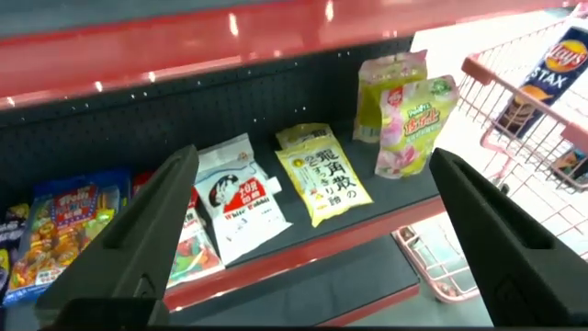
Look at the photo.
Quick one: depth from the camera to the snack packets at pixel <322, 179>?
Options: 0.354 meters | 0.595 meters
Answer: 0.595 meters
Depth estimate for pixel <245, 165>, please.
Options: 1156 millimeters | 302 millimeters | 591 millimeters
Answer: 591 millimeters
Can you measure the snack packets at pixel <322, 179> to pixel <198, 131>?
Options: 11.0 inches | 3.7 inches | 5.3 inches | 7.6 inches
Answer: 11.0 inches
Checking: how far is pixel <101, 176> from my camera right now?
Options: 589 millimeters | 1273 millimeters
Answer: 589 millimeters
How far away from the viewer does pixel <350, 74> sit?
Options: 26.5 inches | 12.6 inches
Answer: 26.5 inches
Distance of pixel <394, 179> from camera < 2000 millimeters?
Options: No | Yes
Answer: Yes
